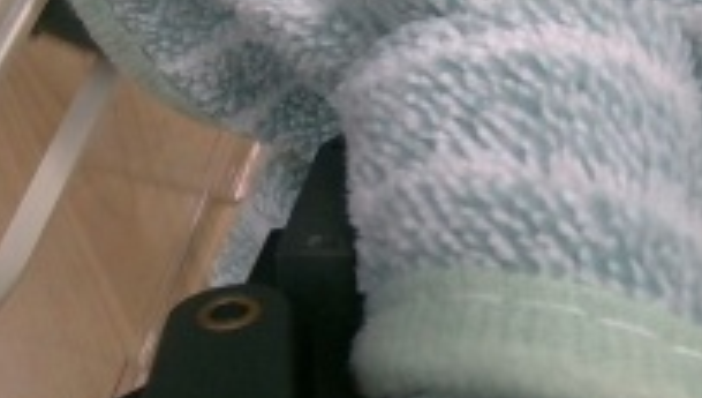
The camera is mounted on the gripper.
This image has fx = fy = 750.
estimated 3D distance, the spot at pixel (617, 5) to the spot at pixel (575, 285):
2.8 cm
range to the spot at pixel (617, 5):
7.0 cm
the spot at pixel (351, 150) depth from viewpoint:
7.6 cm
distance from camera to the spot at pixel (589, 57):
6.7 cm
direct distance the spot at pixel (638, 84)–the spot at pixel (589, 57):
0.5 cm
the spot at pixel (672, 70) to the spot at pixel (638, 223) dist:
1.6 cm
